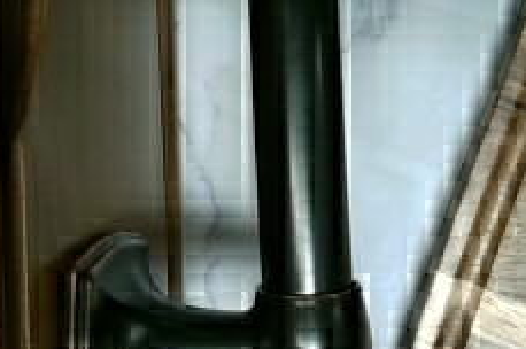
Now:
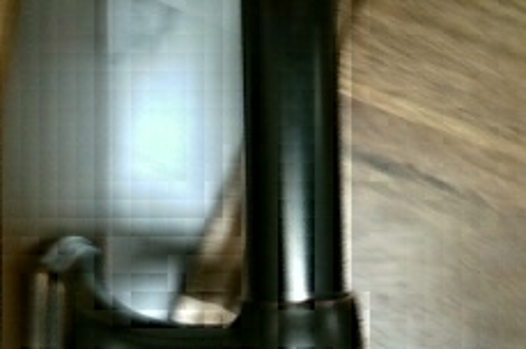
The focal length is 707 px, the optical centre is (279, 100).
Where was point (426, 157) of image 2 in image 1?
out of view
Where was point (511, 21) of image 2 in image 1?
out of view
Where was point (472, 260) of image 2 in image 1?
out of view
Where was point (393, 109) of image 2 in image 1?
out of view
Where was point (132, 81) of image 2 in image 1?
[362, 70]
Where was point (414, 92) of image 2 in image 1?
out of view
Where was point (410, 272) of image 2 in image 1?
out of view
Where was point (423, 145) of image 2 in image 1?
out of view
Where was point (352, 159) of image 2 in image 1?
out of view
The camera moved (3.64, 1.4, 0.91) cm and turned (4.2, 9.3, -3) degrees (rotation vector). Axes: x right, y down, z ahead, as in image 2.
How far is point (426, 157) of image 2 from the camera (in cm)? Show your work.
Match in image 1: out of view, so can't triangulate
Depth ≈ 21.7 cm
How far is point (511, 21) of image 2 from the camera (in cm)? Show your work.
Match in image 1: out of view, so can't triangulate
Depth ≈ 22.3 cm
